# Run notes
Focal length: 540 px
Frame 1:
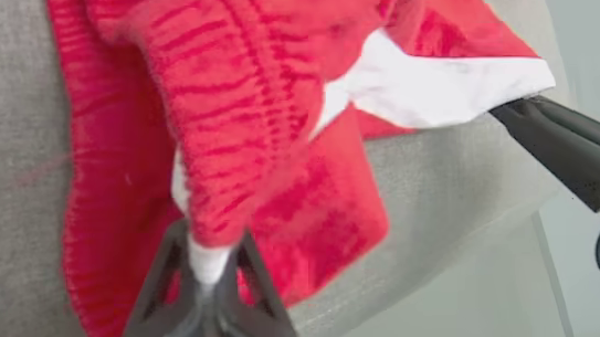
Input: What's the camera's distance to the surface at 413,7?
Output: Roughly 222 mm from the viewpoint.
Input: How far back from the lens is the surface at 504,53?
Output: About 260 mm.
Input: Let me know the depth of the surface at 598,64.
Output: About 1153 mm.
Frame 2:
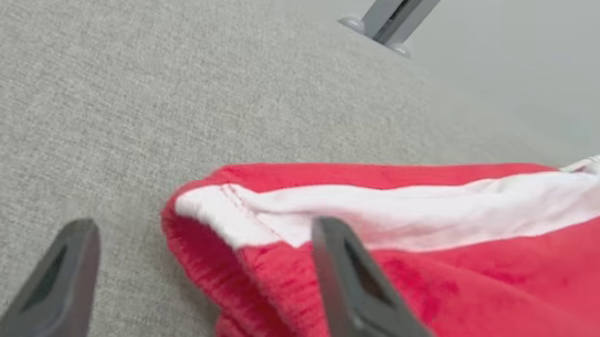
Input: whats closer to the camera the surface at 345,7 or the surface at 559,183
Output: Pretty sure it's the surface at 559,183.
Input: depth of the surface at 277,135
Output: I'd say 225 mm.
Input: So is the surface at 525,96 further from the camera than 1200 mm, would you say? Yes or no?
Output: no
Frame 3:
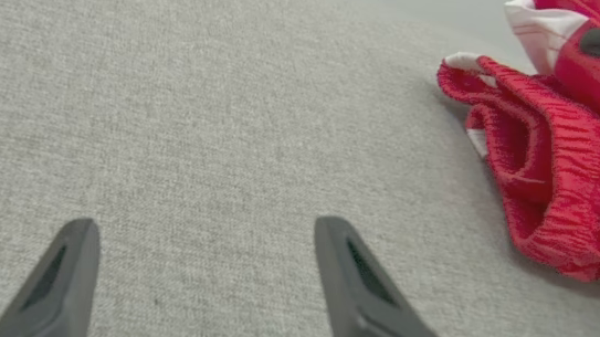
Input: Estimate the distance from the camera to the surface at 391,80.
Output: Approximately 301 mm.
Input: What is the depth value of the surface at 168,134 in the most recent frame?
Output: 190 mm from the camera.
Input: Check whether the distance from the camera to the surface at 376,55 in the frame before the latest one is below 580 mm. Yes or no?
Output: yes
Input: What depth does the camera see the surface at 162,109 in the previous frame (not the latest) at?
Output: Roughly 198 mm.
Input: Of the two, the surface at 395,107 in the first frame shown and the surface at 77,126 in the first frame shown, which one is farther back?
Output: My answer is the surface at 395,107 in the first frame shown.
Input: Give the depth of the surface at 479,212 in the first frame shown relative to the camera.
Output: Looks like 338 mm.
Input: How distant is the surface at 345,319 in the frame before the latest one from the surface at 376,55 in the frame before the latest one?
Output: Just about 276 mm.
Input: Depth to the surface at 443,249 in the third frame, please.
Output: It's 214 mm away.
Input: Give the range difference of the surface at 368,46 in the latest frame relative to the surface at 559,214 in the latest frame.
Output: It's 114 mm farther away.
